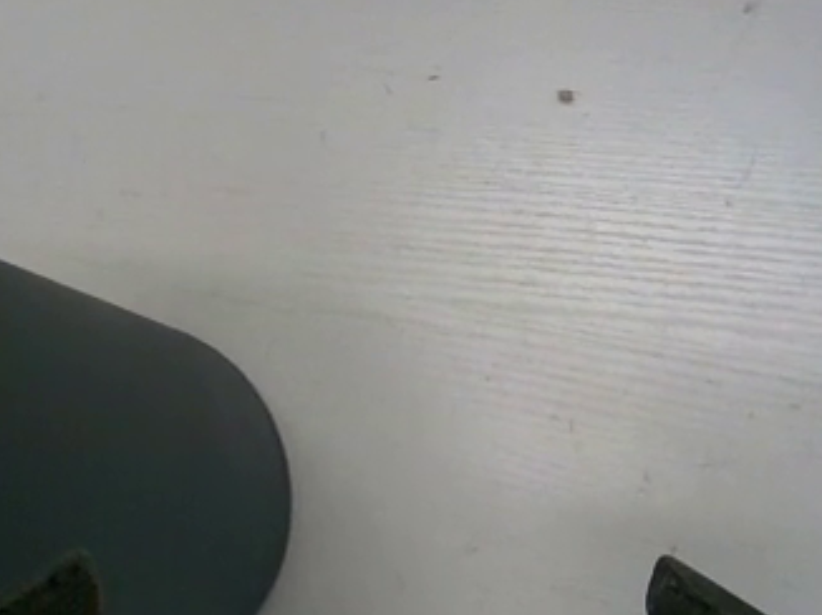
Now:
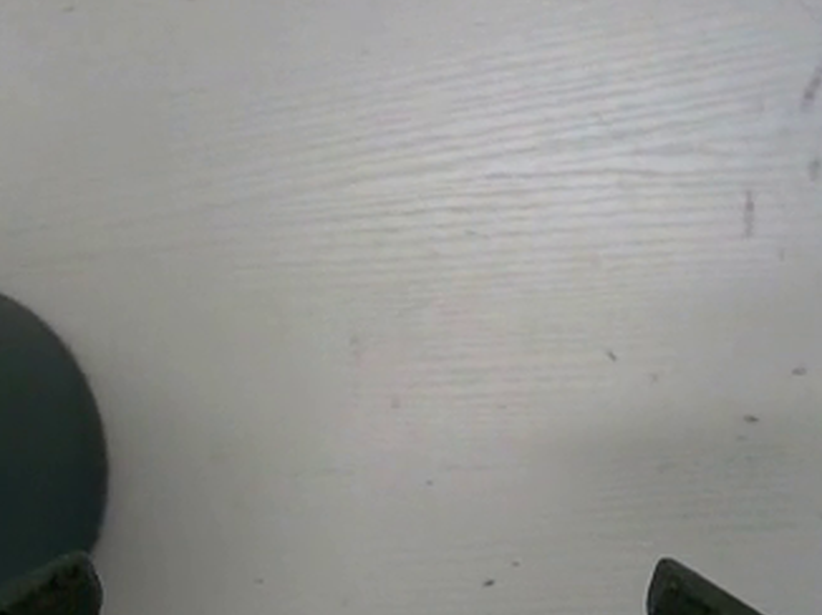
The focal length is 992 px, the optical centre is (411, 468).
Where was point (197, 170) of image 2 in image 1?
[525, 269]
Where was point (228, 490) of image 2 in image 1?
[473, 586]
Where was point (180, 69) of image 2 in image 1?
[533, 167]
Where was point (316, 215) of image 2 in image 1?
[638, 346]
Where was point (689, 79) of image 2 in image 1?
out of view
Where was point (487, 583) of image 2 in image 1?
out of view
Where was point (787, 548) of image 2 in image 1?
out of view
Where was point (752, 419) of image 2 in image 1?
out of view
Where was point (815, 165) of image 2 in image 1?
out of view
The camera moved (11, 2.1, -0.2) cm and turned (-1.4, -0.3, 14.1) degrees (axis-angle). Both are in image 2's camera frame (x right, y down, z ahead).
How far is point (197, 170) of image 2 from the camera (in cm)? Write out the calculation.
In image 1: (525, 269)
Lens distortion: small
With the camera's turn undone = (525, 269) rotated by (1.4, 0.3, -14.1) degrees = (476, 221)
Parallax in x = 476 - 197 = 279 px
Pixels from centre = 476 - 411 = 65 px
Depth = (focal length · move right - pixels from centre · move ahead) / parallax = (992 · 11 - 65 · (-0.2)) / 279 = (10912 - (-13)) / 279 = 10925 / 279 = 39.2 cm
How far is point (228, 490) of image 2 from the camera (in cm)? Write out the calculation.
In image 1: (473, 586)
Lens distortion: small
With the camera's turn undone = (473, 586) rotated by (1.4, 0.3, -14.1) degrees = (502, 543)
Parallax in x = 502 - 228 = 274 px
Pixels from centre = 502 - 411 = 91 px
Depth = (focal length · move right - pixels from centre · move ahead) / parallax = (992 · 11 - 91 · (-0.2)) / 274 = (10912 - (-18.2)) / 274 = 10930.2 / 274 = 39.9 cm
